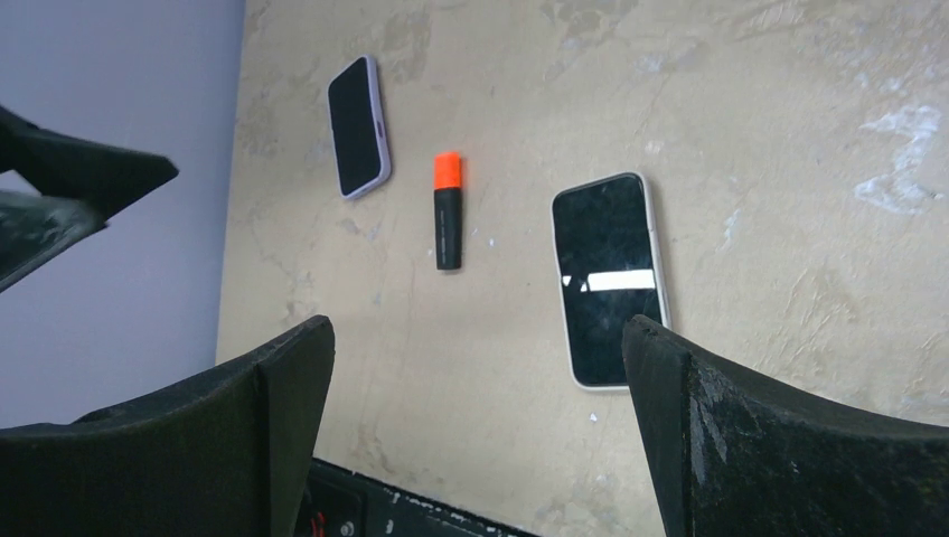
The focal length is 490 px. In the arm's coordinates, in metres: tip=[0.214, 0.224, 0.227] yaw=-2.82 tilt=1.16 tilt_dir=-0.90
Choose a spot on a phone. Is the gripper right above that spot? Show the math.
Phone: at (604, 220)
Where the gripper would land: (684, 335)
Offset right in the image ≈ -0.046 m
Offset up in the image ≈ 0.082 m
Image right, in the arm's axes = (cos(yaw), sin(yaw)) = (cos(-2.82), sin(-2.82)) = (-0.949, -0.316)
Image up, in the arm's axes = (-sin(yaw), cos(yaw)) = (0.316, -0.949)
Move = offset right × image right + offset up × image up = -0.046 × (-0.949, -0.316) + 0.082 × (0.316, -0.949) = (0.070, -0.063) m
Target = tip + move = (0.214, 0.224) + (0.070, -0.063) = (0.284, 0.161) m
Distance to move = √(0.070² + (-0.063)²) = 0.094 m
Lined up (within 0.02 m)? 0.094 ≥ 0.02, so no
